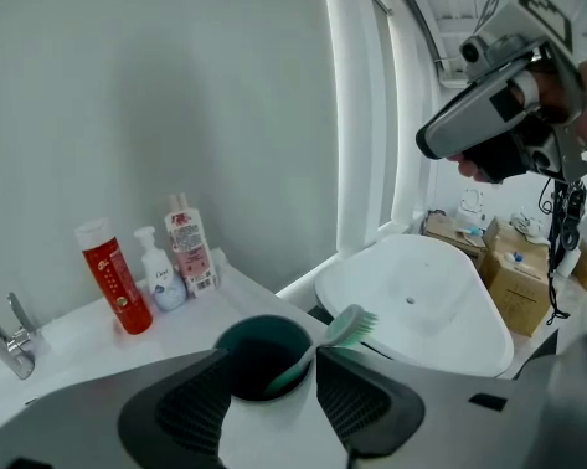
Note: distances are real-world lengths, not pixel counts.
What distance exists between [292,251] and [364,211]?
0.463 metres

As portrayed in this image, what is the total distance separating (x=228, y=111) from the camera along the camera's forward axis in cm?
51.2

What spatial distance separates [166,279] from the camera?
0.960 ft

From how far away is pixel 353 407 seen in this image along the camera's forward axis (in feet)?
0.208

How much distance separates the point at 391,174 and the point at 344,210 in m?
0.840

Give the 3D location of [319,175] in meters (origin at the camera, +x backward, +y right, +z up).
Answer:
(-0.887, 0.125, 0.283)

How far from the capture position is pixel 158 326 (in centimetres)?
27.1

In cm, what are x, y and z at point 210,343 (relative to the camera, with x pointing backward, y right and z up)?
(-26.2, -13.8, -18.0)

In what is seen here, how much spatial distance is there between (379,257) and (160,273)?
1.071 meters

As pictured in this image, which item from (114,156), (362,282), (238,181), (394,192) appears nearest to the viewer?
(114,156)

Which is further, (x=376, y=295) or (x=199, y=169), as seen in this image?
(x=376, y=295)

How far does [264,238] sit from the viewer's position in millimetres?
730

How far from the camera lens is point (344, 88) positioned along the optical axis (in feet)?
2.768

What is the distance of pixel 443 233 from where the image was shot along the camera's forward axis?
55.81 inches

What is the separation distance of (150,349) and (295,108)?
88.0 centimetres

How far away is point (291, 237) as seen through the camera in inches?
33.04

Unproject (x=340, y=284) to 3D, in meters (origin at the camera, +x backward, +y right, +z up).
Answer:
(-0.775, 0.204, -0.213)

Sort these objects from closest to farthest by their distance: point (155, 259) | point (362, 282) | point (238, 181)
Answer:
point (155, 259) → point (238, 181) → point (362, 282)

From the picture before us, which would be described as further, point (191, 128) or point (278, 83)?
point (278, 83)

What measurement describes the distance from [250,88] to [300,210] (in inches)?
20.33

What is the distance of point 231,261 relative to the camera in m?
0.638

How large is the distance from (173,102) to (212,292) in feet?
1.654

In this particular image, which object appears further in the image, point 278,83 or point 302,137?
point 302,137
